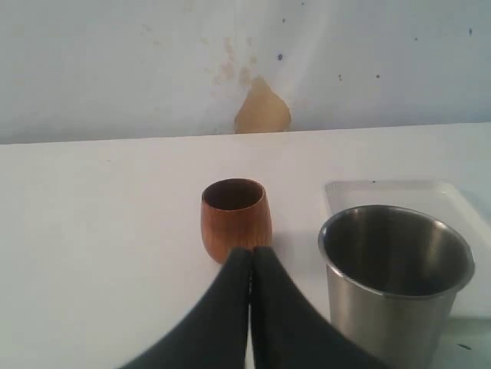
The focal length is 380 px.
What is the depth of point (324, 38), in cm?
63.5
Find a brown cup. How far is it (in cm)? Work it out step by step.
Position in the image: (235, 217)
Edges: (201, 226), (269, 211)
Span in the image = sqrt((269 - 201)**2 + (226 - 211)**2) = 70 px
Actual span ~ 7.0 cm
Depth = focal length * actual span / span in the image = 380 * 7.0 / 70 = 38.0 cm
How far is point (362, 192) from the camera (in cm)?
52.1
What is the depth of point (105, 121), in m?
0.730
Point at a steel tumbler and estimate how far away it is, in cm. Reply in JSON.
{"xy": [395, 281], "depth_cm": 32.0}
